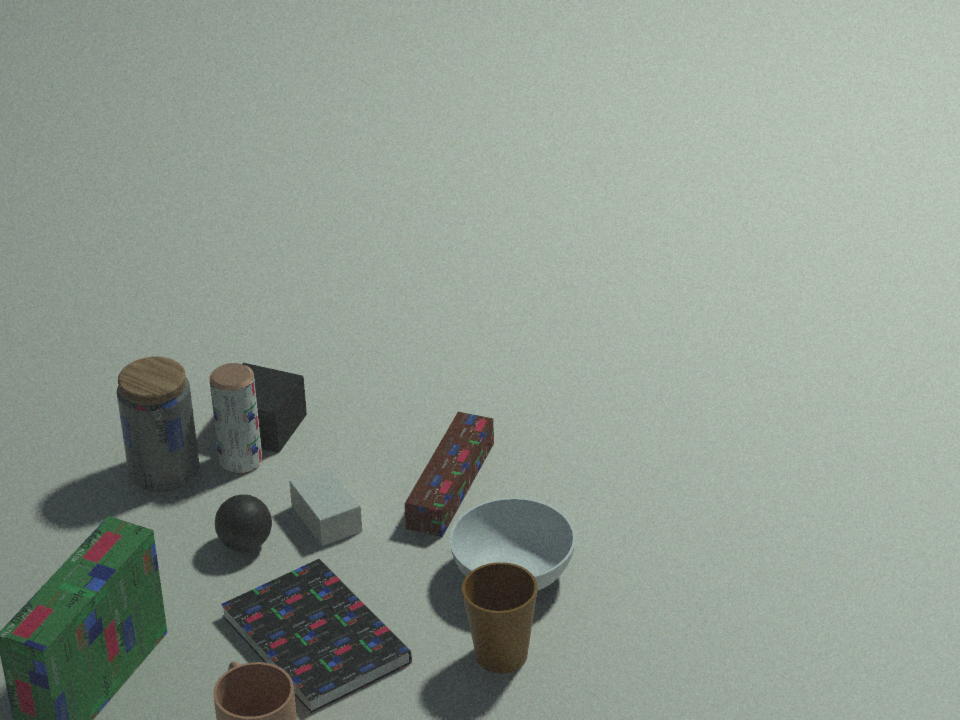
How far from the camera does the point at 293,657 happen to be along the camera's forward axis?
2.649m

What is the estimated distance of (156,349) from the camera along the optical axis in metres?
3.148

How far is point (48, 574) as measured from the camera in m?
2.797

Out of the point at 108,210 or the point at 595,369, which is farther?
the point at 108,210

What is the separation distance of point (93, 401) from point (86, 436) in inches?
2.81

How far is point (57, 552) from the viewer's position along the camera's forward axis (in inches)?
111.35

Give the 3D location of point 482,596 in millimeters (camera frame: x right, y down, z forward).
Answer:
(3, 260, 2653)

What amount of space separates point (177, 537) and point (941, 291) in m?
1.078

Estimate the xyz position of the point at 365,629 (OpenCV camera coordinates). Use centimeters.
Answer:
(-12.7, 29.9, 268.2)

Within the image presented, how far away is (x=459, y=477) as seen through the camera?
2856mm

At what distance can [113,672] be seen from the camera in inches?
103.13

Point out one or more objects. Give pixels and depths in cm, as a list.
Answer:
- can [236, 417]: 288.2 cm
- mug [254, 693]: 255.3 cm

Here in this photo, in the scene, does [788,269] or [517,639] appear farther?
[788,269]

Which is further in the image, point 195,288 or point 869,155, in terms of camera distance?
point 869,155

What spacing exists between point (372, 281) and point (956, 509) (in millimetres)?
865

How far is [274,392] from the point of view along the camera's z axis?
2963mm

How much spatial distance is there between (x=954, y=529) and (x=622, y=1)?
1350mm

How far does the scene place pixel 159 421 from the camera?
111.98 inches
